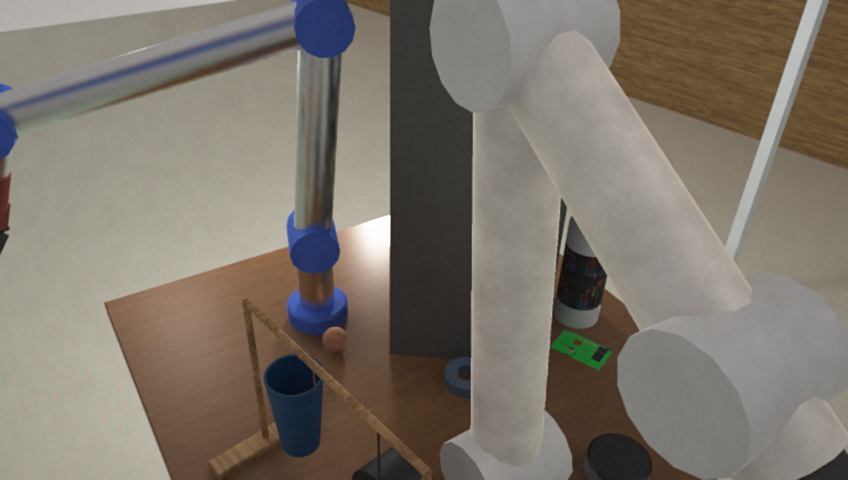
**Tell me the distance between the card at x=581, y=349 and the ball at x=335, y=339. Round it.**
40 cm

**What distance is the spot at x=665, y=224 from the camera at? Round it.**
49 cm

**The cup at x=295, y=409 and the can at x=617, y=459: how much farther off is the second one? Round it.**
15 cm

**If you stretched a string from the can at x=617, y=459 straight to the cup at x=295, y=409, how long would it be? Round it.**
44 cm

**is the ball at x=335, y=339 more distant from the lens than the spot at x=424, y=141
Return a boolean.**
true

